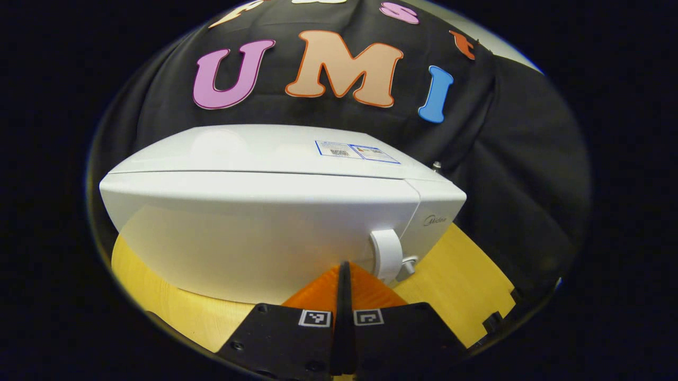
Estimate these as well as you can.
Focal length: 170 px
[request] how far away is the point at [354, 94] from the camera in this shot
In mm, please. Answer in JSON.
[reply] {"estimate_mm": 416}
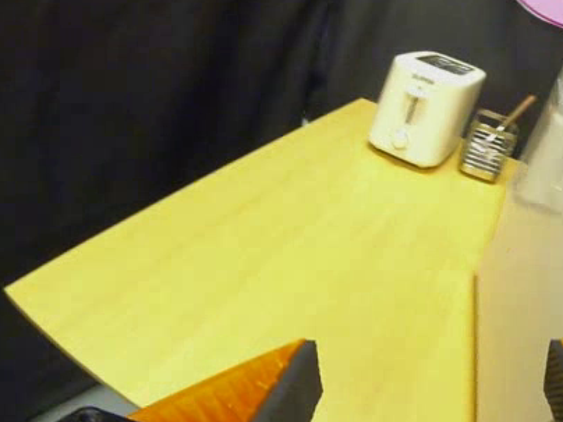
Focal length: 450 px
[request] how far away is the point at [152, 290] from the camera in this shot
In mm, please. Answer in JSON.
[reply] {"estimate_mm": 352}
